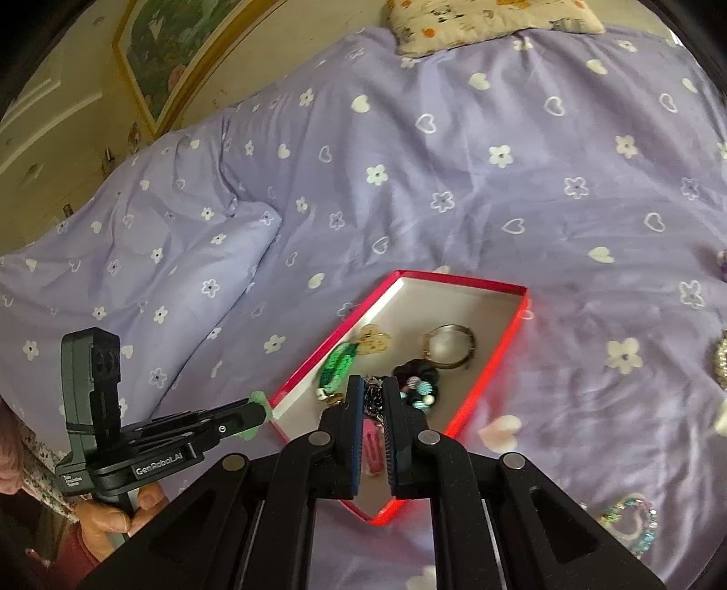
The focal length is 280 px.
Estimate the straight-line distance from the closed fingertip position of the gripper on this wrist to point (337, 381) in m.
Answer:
0.214

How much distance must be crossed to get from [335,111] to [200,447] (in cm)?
58.9

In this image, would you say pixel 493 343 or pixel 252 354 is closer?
pixel 493 343

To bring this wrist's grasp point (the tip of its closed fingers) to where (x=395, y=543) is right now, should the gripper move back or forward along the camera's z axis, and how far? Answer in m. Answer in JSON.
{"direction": "forward", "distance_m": 0.036}

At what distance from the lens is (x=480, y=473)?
0.217 feet

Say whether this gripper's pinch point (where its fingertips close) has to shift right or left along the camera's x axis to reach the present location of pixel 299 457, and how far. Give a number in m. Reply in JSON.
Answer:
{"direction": "left", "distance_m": 0.021}

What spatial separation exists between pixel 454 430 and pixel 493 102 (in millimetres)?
504

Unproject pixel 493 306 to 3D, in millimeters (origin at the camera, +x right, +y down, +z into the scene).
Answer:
(150, -6, 316)

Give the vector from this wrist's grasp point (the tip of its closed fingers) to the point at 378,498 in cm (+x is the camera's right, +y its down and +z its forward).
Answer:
(0.6, 12.8, 7.7)

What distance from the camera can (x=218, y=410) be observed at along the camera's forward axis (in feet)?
0.611

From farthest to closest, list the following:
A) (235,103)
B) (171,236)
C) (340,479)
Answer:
(235,103) > (171,236) > (340,479)

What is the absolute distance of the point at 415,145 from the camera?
1.437 ft

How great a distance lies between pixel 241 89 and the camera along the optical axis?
70.5 centimetres

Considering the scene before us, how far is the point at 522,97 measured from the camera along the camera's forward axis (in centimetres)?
32.1

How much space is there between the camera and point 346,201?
0.556m

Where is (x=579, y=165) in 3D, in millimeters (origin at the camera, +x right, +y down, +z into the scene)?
(347, -242, 317)

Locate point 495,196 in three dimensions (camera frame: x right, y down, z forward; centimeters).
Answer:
(21.5, -19.6, 41.5)

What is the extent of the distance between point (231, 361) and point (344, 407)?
451 mm

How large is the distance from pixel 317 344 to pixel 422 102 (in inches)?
17.80

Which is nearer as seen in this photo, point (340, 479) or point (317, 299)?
point (340, 479)

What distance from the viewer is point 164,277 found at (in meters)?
0.598

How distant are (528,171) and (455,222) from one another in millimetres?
163

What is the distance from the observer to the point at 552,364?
22.5 cm

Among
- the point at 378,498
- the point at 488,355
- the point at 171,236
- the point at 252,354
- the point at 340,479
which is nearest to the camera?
the point at 340,479

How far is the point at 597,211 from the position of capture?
0.984 feet

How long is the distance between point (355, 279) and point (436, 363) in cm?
25.6

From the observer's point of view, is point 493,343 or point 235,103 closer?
point 493,343
